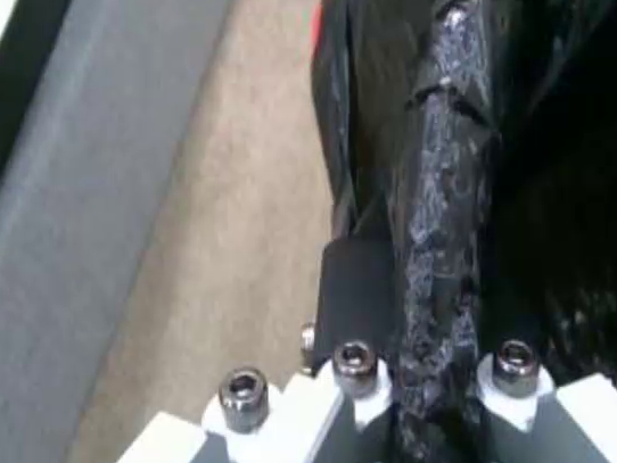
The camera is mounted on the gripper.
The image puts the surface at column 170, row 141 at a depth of twenty-four inches.
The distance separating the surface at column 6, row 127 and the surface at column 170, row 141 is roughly eight inches.
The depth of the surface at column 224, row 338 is twenty-two inches.
